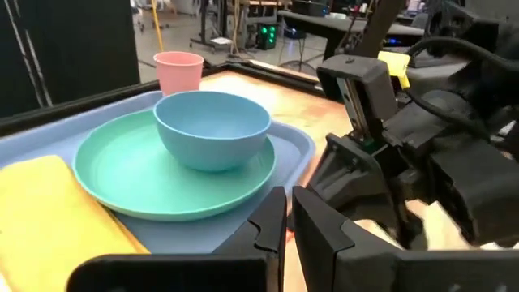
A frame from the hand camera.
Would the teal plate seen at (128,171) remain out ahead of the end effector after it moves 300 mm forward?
no
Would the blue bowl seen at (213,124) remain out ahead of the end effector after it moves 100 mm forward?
yes
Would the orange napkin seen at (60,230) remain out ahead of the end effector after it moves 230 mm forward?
no
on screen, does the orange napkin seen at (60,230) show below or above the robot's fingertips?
below
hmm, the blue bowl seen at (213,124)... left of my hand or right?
left
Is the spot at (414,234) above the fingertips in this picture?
no
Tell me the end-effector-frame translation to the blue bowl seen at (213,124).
left: 3.3 in, down: 1.8 in, forward: 11.6 in
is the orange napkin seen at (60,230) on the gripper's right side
no
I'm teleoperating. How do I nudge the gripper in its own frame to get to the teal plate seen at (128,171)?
left: 7.1 in, down: 3.4 in, forward: 8.1 in
